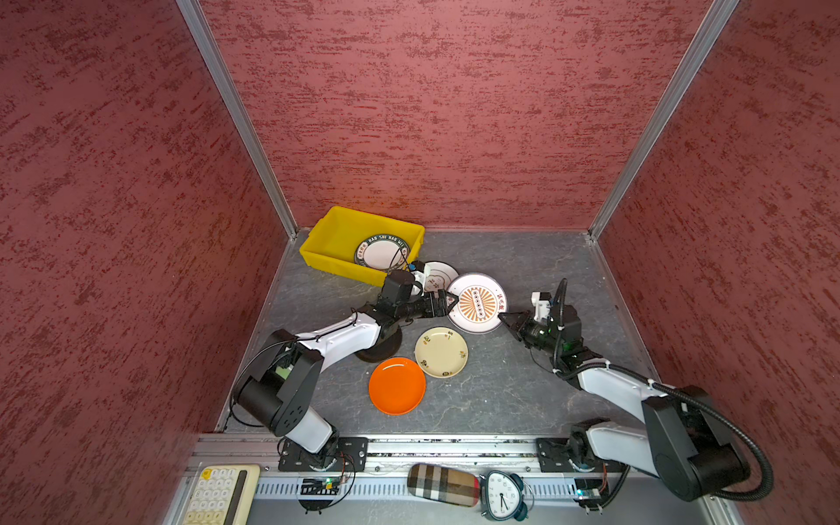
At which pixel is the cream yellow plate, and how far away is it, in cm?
(441, 351), 91.7 cm
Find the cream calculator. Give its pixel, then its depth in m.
(222, 494), 0.681 m
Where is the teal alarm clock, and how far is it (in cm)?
(505, 495), 66.9 cm
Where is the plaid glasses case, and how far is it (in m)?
(433, 482), 0.685 m
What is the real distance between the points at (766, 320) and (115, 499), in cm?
127.9
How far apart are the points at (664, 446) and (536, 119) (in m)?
0.836
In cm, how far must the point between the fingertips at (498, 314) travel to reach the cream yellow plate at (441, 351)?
20.0
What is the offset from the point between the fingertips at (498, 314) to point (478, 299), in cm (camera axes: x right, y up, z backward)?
-5.3, 4.0, -2.5
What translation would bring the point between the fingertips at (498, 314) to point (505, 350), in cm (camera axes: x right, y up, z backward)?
3.0, -11.4, -5.1
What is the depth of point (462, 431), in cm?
79.4
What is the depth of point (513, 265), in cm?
114.6
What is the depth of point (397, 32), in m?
0.764
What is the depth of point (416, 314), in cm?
77.3
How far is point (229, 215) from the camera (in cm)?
89.0
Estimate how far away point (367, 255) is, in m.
1.118
